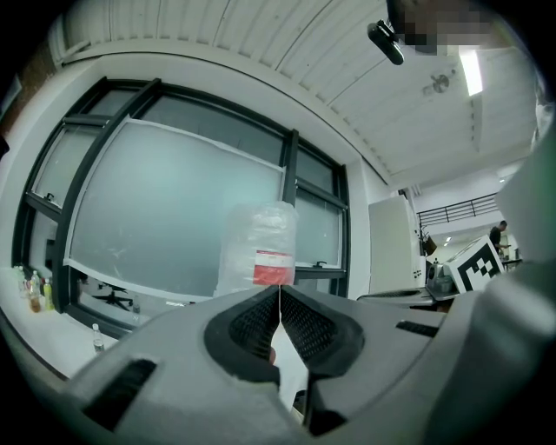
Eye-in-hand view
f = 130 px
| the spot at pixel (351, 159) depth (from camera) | 1.61 meters |
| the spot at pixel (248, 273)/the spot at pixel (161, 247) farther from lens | the spot at pixel (161, 247) |
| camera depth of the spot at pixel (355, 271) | 1.26 meters |
